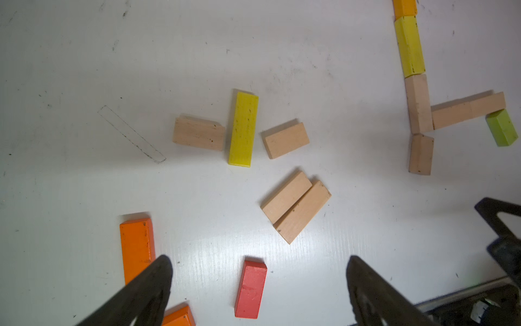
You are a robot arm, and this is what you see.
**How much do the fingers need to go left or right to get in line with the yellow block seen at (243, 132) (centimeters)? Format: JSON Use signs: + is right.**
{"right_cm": -2.0}

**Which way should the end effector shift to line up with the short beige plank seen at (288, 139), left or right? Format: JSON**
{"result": "right"}

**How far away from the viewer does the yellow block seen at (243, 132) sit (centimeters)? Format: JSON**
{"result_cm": 23.2}

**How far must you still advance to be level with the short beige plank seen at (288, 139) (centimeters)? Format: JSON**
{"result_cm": 16.8}

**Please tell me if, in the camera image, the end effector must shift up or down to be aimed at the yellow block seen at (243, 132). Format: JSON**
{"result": "up"}

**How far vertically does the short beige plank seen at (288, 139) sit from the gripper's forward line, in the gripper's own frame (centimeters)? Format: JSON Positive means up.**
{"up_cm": 0.3}

